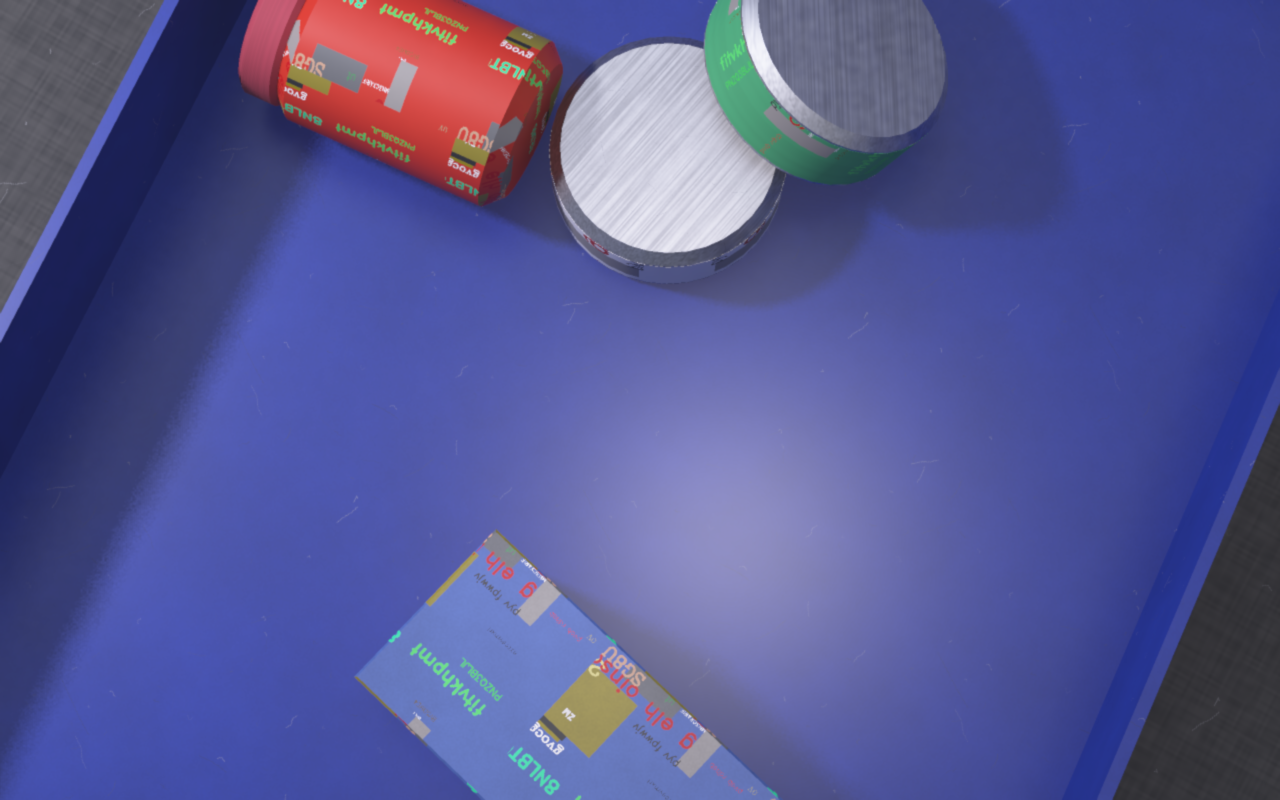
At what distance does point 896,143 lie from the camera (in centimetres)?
87.0

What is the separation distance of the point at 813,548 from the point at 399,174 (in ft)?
0.67

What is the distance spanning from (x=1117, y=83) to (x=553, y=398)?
24.0 cm

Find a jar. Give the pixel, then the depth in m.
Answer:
(409, 85), 0.865 m

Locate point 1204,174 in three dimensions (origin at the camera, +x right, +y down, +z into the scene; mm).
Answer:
(208, -83, 924)

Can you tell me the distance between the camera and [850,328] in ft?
3.00

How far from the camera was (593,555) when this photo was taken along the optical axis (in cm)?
89.7

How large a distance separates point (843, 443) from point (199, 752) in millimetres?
254

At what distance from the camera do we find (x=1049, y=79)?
0.93 m

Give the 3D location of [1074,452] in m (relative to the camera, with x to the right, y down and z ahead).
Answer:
(0.157, 0.019, 0.905)

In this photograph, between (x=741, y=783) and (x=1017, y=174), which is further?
(x=1017, y=174)

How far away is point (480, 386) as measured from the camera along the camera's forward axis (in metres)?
0.91

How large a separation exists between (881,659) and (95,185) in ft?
1.05

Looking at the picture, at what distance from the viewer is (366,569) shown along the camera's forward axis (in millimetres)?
896

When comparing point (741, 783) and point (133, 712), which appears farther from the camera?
point (133, 712)

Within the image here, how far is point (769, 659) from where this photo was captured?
0.89m

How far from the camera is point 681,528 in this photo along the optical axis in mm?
899
